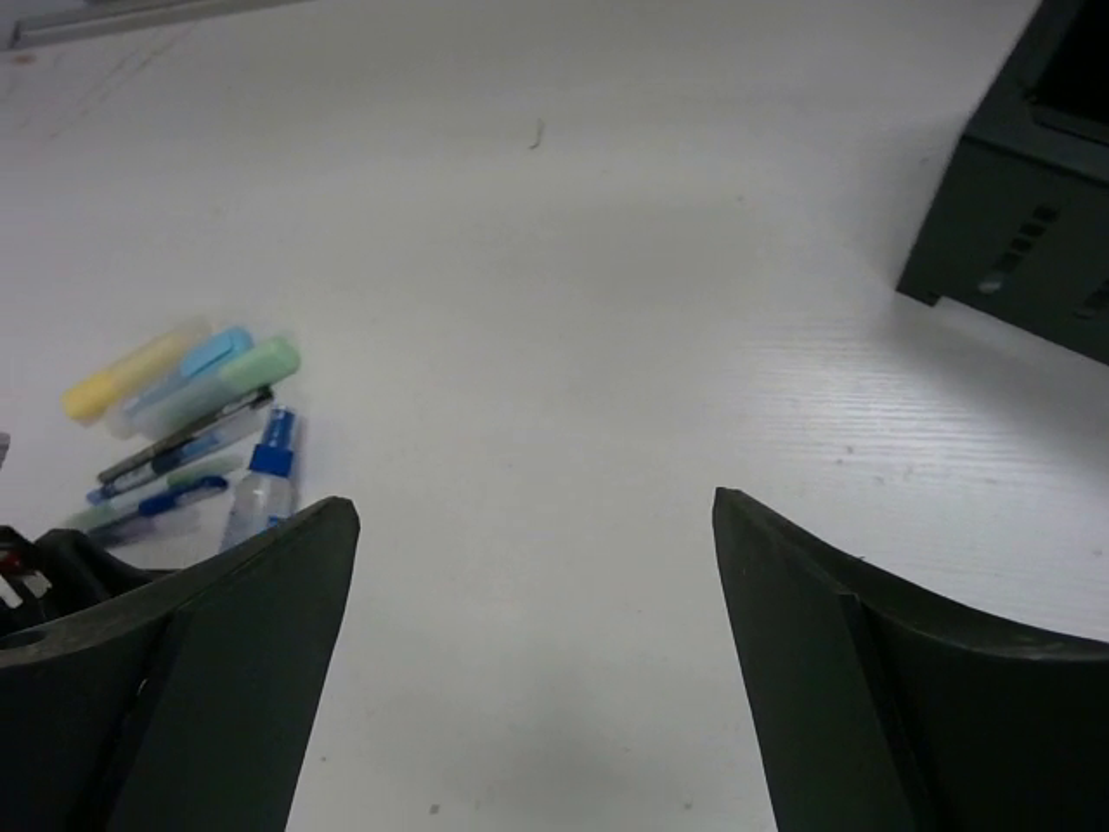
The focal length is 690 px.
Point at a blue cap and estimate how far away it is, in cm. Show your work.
Location: (271, 458)
Edge pixels: (268, 474), (289, 409)
Size in pixels = √((289 − 268)² + (474 − 409)²) = 68 px
True size ≈ 3.9 cm
Depth = focal length × true size ÷ size in pixels = 690 × 3.9 ÷ 68 = 39.6 cm
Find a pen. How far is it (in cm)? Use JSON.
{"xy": [255, 399], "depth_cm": 41.8}
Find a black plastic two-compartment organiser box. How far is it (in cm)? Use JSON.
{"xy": [1014, 234], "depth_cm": 22.6}
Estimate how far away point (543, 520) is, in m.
0.354
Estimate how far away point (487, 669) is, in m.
0.350
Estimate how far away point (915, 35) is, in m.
0.335
